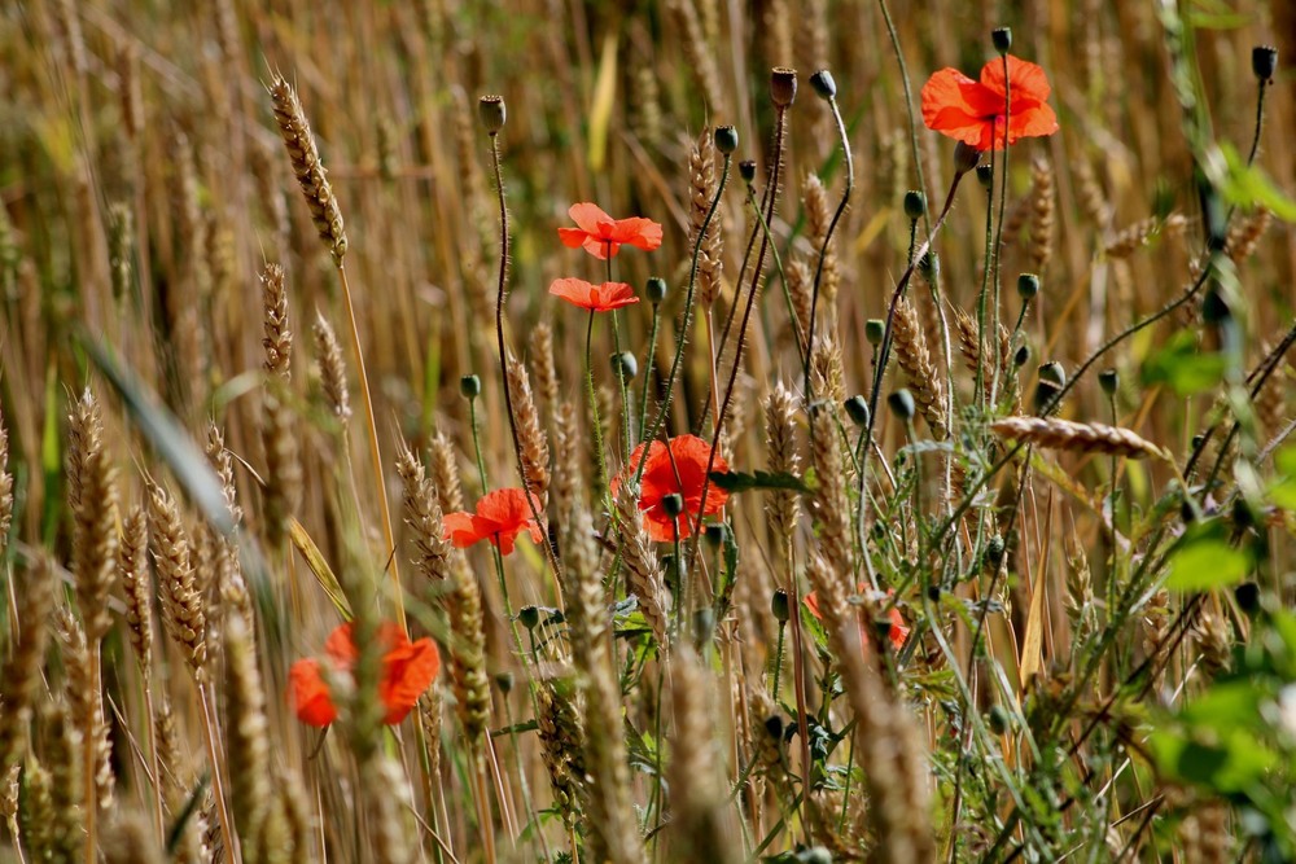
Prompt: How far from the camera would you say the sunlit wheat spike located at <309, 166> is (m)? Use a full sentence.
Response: Measured from the camera, the sunlit wheat spike located at <309, 166> is 0.966 meters away.

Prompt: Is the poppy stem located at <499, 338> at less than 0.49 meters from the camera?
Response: No

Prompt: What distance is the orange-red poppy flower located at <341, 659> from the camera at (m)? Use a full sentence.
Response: Along the camera's viewing axis, the orange-red poppy flower located at <341, 659> is 0.899 meters out.

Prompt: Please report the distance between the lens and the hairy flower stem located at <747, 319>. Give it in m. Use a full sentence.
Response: The camera sees the hairy flower stem located at <747, 319> at a depth of 0.984 meters.

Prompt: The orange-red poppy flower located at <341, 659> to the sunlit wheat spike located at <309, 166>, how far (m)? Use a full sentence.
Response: The vector from the orange-red poppy flower located at <341, 659> to the sunlit wheat spike located at <309, 166> has a length of 0.234 meters.

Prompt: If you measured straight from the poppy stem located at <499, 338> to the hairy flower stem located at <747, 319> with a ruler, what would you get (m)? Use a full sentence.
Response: The Euclidean distance from the poppy stem located at <499, 338> to the hairy flower stem located at <747, 319> measures 0.118 meters.

